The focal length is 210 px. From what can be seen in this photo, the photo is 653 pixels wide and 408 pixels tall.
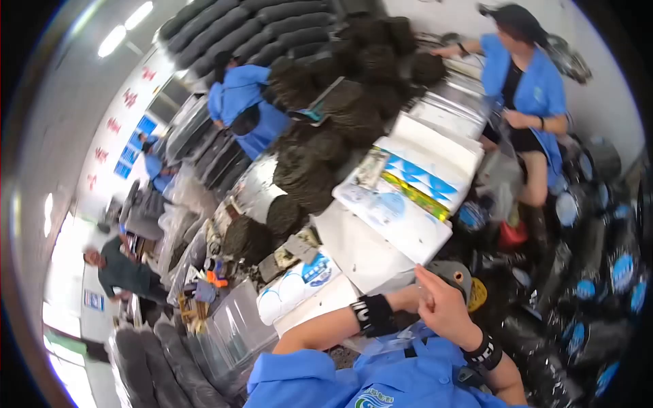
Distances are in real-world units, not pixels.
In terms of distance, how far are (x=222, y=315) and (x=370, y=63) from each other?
164.1 cm

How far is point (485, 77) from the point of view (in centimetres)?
70.7

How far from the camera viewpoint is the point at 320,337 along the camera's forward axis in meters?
0.323

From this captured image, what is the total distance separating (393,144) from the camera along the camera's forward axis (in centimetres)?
84.7

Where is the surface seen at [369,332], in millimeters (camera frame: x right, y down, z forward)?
(69, 238, 378)

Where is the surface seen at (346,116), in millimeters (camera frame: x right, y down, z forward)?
(43, -424, 822)

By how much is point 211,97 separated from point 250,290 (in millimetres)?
1436

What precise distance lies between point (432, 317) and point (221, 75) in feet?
6.000

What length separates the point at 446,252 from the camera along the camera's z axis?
1245 millimetres

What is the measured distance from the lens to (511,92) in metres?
0.565

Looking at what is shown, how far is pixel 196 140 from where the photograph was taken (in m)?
1.584

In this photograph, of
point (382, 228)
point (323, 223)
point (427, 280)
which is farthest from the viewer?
point (323, 223)

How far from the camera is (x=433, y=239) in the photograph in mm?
635

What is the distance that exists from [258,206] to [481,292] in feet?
4.700

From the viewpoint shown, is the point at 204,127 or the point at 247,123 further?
the point at 204,127

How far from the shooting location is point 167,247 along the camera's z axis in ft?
4.278

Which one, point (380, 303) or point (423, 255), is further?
point (423, 255)

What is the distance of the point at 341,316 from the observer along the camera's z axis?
352 millimetres

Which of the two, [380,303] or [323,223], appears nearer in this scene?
[380,303]

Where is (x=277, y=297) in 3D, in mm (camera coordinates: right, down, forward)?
(-245, 343, 809)

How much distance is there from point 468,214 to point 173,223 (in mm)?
2078

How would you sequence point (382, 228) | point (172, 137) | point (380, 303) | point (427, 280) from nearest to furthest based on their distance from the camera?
point (427, 280) < point (380, 303) < point (382, 228) < point (172, 137)

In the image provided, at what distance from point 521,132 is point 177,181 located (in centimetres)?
304.5
